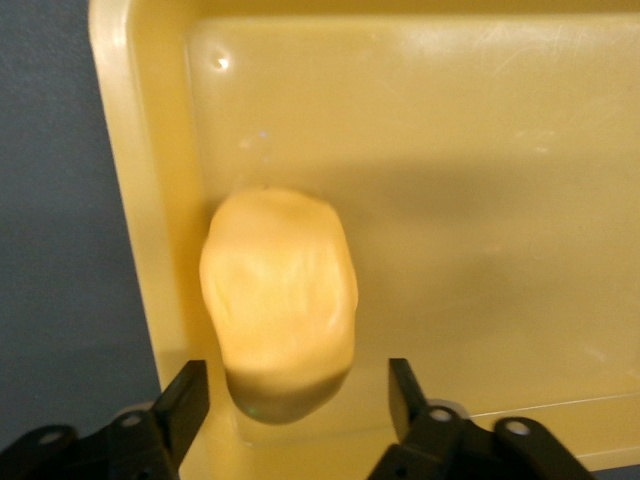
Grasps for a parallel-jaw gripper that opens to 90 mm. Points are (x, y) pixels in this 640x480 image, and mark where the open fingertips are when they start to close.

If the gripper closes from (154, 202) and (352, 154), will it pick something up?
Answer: No

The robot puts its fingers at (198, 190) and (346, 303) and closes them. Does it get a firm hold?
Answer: No

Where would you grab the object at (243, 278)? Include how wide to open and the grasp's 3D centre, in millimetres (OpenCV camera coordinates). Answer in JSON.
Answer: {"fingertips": [[192, 309], [374, 273]], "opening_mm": 83, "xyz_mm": [-17, 21, 174]}

